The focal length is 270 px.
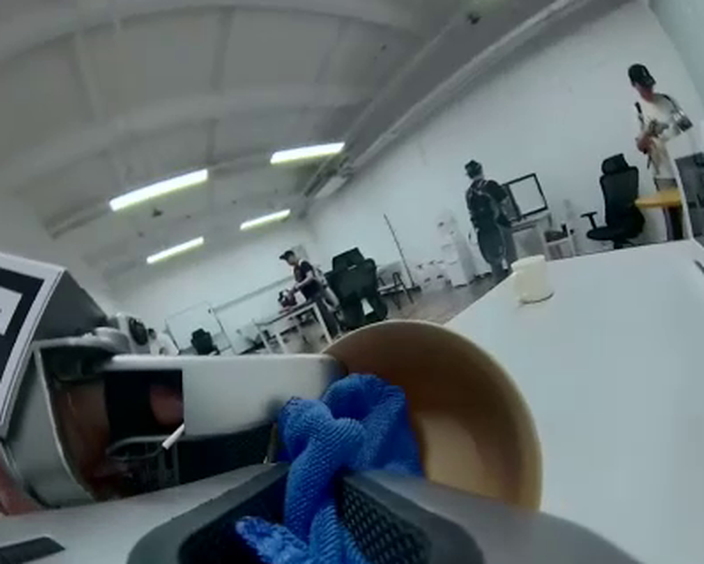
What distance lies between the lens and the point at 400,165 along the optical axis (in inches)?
175.33

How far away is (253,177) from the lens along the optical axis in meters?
4.592

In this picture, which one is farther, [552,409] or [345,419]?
[552,409]

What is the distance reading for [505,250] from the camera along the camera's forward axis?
9.093 ft

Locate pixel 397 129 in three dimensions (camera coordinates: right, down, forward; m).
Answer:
(0.714, -2.308, 3.955)

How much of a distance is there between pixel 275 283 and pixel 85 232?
3.629 meters

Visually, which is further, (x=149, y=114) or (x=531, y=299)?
(x=149, y=114)

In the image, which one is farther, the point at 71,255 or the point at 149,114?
the point at 71,255

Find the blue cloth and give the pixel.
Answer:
[352, 419]

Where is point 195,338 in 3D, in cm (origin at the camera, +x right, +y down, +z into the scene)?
(-321.1, 109.4, 484.9)

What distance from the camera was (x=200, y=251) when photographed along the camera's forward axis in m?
5.256

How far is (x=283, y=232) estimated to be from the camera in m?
5.850

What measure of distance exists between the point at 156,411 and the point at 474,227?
327.1 centimetres

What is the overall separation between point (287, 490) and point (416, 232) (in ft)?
15.595

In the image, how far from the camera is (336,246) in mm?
5761

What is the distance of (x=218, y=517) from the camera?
0.049 m

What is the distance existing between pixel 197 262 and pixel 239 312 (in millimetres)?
1439

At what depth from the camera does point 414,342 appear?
5.24 inches
